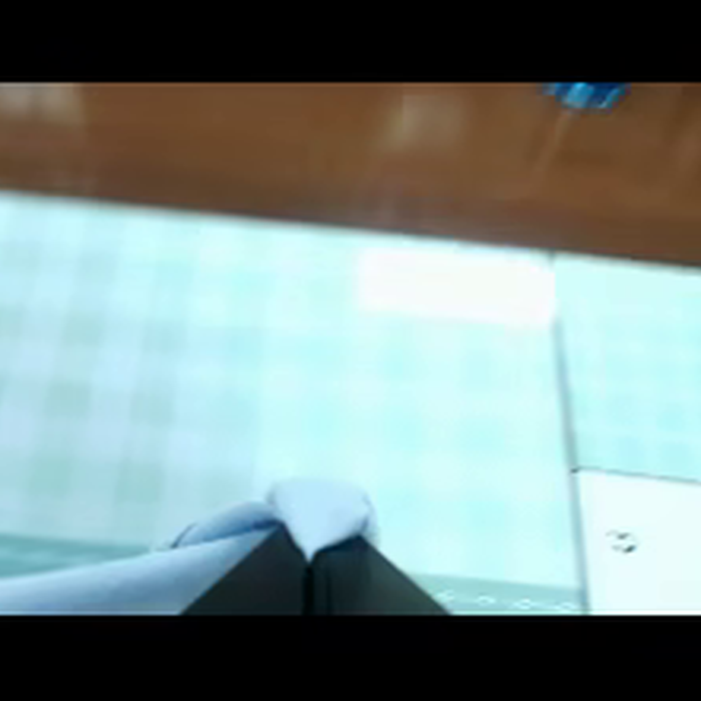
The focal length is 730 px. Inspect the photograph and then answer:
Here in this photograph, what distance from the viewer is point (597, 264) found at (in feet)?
2.79

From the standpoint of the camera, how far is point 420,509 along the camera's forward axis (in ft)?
2.21

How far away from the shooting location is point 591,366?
2.560 feet

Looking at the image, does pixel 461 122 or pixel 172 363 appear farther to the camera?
pixel 461 122

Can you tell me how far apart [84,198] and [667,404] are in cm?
65.7

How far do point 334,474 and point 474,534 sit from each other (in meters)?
0.14

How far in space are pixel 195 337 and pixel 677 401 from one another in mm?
500

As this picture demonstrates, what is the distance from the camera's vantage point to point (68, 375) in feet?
2.25

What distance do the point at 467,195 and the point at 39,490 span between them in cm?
57.0

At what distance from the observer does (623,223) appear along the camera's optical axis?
34.86 inches

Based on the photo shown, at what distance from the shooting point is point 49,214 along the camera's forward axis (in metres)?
0.77

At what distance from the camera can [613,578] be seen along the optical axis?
671 mm

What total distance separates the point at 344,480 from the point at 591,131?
0.57 metres

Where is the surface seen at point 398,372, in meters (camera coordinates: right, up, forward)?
(0.048, -0.023, 0.741)

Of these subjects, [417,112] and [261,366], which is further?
[417,112]

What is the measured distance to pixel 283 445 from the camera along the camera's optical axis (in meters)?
0.68

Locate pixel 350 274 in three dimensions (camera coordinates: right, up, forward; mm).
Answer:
(0, 82, 794)

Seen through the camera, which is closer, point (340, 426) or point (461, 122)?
point (340, 426)

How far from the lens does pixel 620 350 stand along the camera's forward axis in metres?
0.80

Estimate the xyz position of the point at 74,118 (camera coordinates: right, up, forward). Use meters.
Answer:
(-0.320, 0.268, 0.842)

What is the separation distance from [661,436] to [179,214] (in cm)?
55.6
